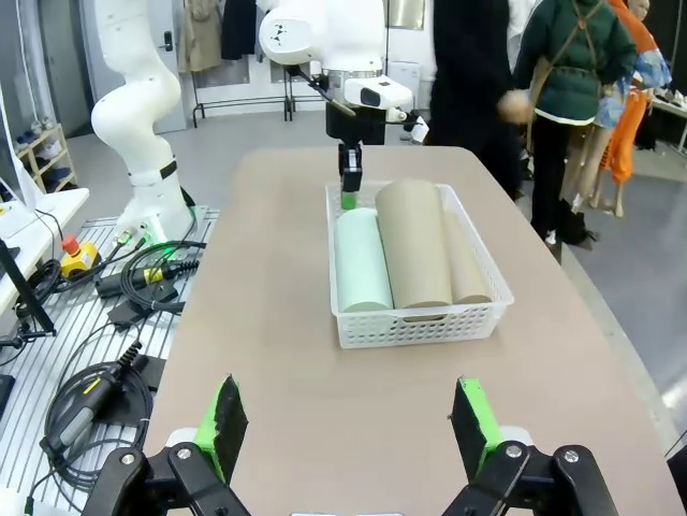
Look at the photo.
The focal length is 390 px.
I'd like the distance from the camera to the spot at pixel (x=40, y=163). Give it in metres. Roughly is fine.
Looks like 2.34 metres.
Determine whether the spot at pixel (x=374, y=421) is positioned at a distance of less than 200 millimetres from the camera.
no
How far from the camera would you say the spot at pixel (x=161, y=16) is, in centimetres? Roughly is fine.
Somewhere near 277 centimetres.
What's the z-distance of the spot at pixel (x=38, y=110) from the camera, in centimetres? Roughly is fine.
238 centimetres from the camera.
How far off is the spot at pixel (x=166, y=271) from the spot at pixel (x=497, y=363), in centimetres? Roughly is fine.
That's roughly 66 centimetres.
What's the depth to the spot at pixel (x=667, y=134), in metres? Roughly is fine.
I'd estimate 3.47 metres.
